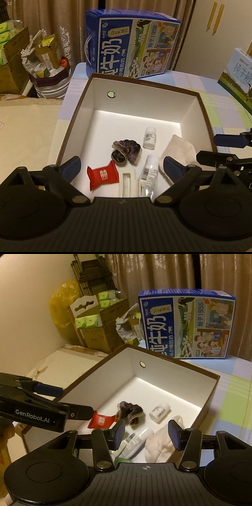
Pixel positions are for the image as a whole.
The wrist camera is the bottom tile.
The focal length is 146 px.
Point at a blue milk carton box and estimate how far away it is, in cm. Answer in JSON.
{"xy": [185, 324], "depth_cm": 37.9}
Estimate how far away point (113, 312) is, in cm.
101.2
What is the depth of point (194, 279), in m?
0.976
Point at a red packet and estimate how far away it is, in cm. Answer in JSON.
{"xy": [101, 420], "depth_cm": 31.8}
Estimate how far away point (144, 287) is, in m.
1.280
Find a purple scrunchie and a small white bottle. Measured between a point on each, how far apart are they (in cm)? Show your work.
Purple scrunchie: pixel (130, 410), depth ≈ 32.5 cm
Small white bottle: pixel (159, 412), depth ≈ 31.8 cm
Difference in the image plane ≈ 6.5 cm
Depth difference = 32.5 - 31.8 = 0.7 cm
Distance = sqrt(difference in the image plane^2 + depth difference^2) = sqrt(6.5^2 + 0.7^2) = 6.5 cm
